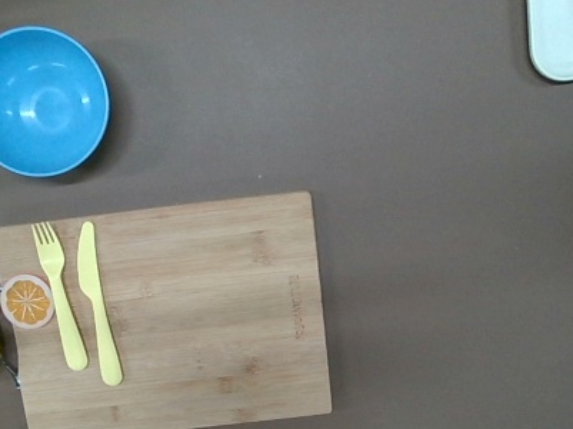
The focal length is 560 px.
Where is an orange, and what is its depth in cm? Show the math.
Location: (25, 298)
Edge pixels: (27, 275), (27, 328)
Span in pixels = 328 - 275 = 53 px
Real span: about 5.6 cm
Distance from the camera = focal length * real span / span in pixels = 560 * 5.6 / 53 = 59.2 cm
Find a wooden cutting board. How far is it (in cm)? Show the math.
Location: (212, 291)
Edge pixels: (16, 334), (320, 302)
Span in pixels = sqrt((320 - 16)^2 + (334 - 302)^2) = 306 px
Real span: about 32.2 cm
Distance from the camera = focal length * real span / span in pixels = 560 * 32.2 / 306 = 58.9 cm
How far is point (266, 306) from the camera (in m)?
0.58
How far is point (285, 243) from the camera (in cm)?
57.0
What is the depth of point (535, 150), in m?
0.56
